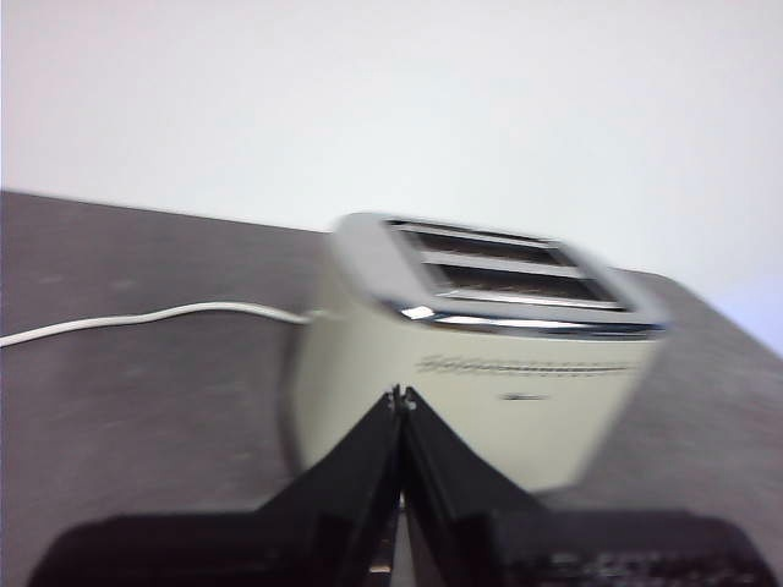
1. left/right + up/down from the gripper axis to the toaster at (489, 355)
Right 54 millimeters, down 80 millimeters.
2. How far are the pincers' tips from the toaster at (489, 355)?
Roughly 210 millimeters.
